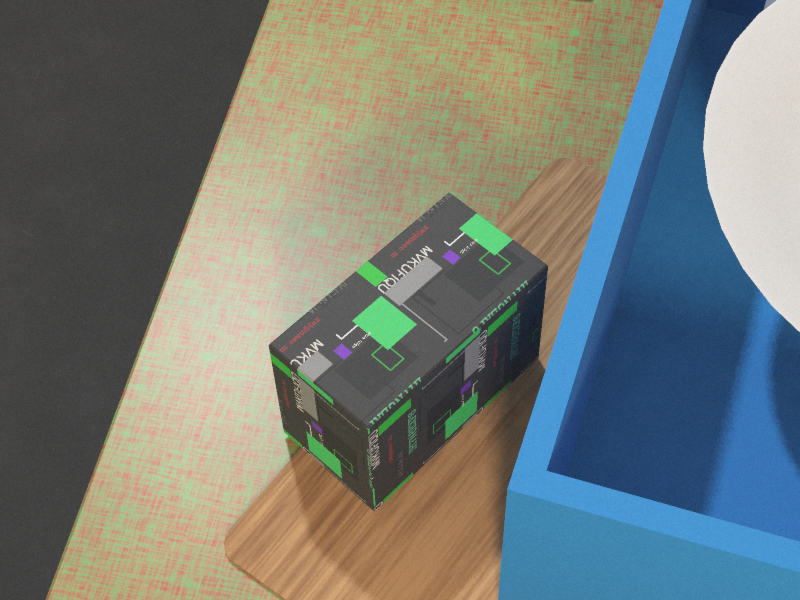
What's the z-distance of the spot at (272,139) from the camera in m?
0.825m
What depth does the camera see the box seen at (409,349) at in m?
0.651m
how far away is the spot at (497,454) from the camera in this shot
I need it in m.
0.712m
Does the spot at (706,209) lie beyond 0.4m of the camera? True or false?
true
how far away is the spot at (709,577) from the camera in this shot
I need it in m.
0.574m
How far does the spot at (447,260) lie from the point of view of this shot in m?
0.677m
how far away is the spot at (392,545) from the camera in this shot
I need it in m.
0.687m
What's the as-the-crow-flies distance from the box seen at (409,349) to the spot at (634,152) in m?
0.131m
